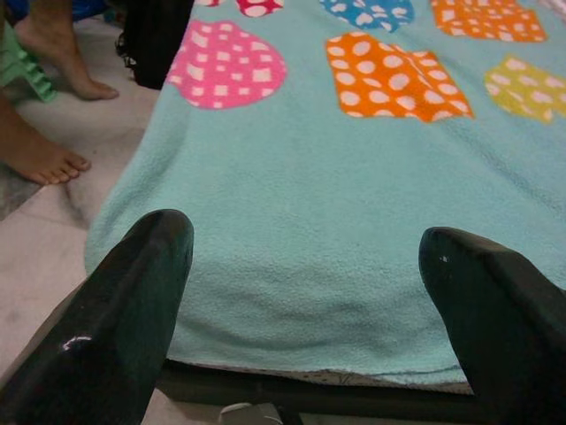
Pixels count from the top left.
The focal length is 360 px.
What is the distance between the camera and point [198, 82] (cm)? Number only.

32.4

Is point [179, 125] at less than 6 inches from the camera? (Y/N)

N

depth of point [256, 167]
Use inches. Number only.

10.5

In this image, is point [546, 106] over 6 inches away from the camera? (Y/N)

Y

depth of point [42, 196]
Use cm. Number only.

77.9

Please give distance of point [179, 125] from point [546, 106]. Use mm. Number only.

348

